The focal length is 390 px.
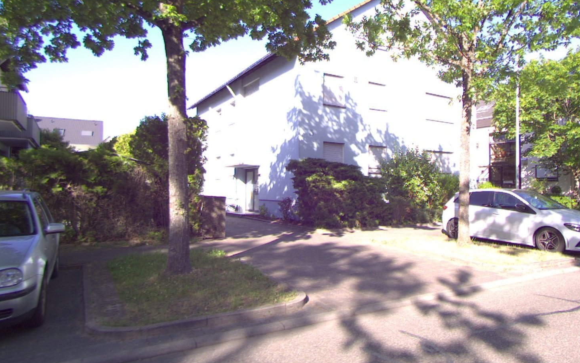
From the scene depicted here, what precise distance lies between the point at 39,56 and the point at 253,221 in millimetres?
8688

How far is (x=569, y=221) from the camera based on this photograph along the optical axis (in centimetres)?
884

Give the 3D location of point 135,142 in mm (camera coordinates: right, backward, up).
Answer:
(-4775, -12339, 1174)

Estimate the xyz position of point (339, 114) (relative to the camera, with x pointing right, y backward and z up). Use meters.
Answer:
(2.08, -16.45, 2.71)

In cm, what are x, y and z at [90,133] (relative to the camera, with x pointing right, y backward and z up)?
(-2653, -5340, 622)

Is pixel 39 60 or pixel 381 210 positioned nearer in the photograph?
pixel 39 60

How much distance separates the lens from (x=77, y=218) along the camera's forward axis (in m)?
9.41

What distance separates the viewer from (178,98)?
6.38 meters

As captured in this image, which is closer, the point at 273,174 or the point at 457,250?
the point at 457,250

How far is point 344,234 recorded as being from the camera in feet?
37.8

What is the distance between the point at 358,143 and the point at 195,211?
8.78m

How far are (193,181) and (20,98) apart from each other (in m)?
10.2

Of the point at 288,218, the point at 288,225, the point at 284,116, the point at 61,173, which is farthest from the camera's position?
the point at 284,116

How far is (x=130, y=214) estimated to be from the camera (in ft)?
32.6

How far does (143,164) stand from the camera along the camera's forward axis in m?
10.1

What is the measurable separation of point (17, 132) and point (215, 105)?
9.89 m

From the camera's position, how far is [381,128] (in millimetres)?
17614

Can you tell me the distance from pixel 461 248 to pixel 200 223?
6636mm

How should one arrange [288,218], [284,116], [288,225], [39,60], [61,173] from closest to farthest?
[39,60] → [61,173] → [288,225] → [288,218] → [284,116]

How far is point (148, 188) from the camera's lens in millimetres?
9856

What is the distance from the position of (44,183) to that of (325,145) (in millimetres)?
10023

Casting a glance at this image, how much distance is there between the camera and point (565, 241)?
29.4 feet

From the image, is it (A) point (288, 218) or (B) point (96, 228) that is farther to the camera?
(A) point (288, 218)
